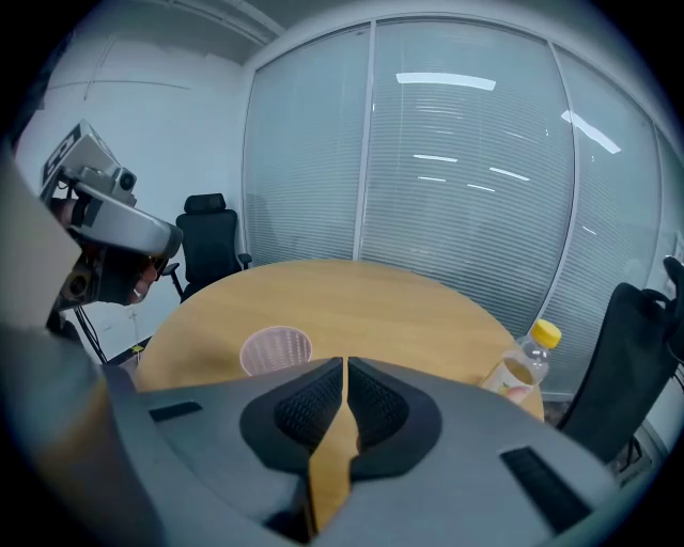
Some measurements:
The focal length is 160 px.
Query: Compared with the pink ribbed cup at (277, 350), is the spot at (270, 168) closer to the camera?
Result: nope
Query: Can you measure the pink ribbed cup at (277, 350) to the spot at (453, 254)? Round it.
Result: 80 cm
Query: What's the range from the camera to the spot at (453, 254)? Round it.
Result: 67 cm
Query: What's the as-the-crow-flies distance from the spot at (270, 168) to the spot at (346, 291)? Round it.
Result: 105 cm
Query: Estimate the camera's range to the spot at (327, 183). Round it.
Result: 83 cm
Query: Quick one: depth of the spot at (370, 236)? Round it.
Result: 84 cm
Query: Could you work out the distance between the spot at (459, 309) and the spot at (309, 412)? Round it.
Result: 57 cm
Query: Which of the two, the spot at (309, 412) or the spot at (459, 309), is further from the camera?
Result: the spot at (459, 309)
